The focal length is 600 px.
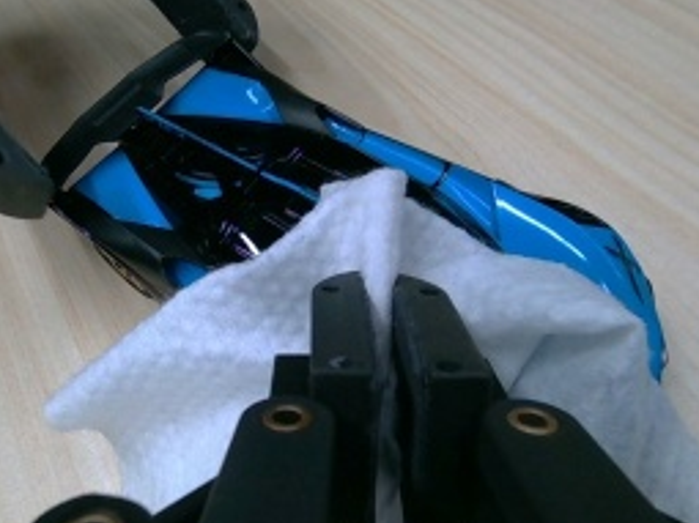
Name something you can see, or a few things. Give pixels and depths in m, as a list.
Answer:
- white wipe (212, 349): 0.101 m

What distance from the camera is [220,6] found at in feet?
0.547

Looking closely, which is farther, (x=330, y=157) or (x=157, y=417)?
(x=330, y=157)

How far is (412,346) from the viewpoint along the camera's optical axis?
0.257ft

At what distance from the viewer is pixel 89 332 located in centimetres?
15.5

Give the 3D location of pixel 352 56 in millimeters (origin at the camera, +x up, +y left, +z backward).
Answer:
(69, -1, -203)

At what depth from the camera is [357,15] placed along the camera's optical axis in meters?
0.216

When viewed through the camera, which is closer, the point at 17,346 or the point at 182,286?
the point at 182,286

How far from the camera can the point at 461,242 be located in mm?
114

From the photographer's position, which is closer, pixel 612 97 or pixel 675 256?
pixel 675 256

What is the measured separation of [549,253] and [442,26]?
0.126 m

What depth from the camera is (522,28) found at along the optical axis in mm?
198

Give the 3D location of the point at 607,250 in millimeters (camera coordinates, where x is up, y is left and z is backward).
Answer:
(2, -46, -108)

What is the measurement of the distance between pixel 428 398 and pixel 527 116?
129 mm

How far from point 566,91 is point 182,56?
0.111m

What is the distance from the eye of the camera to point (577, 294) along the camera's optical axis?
101 mm

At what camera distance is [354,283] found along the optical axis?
9.8 cm

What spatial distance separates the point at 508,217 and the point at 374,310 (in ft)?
0.107
